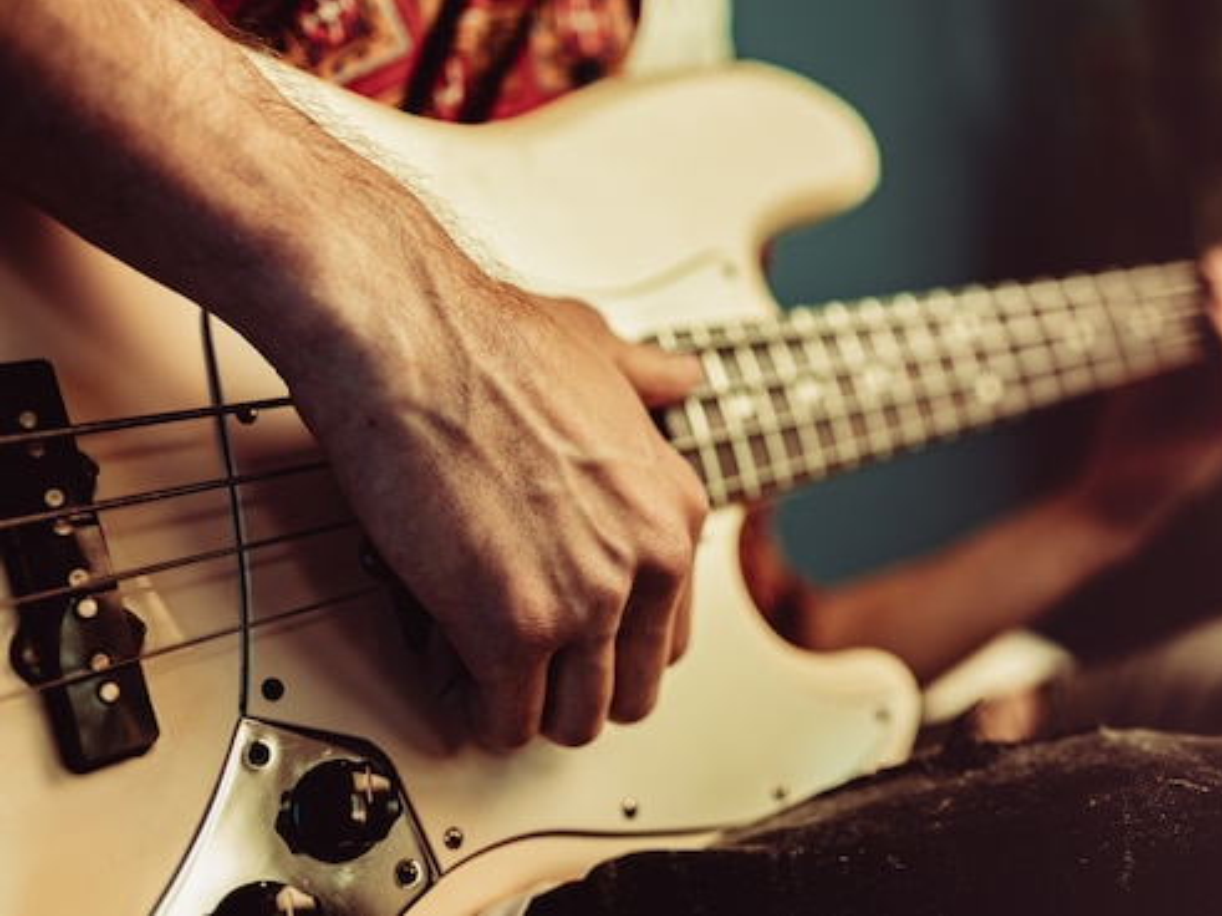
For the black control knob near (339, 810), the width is 2.4 centimeters.
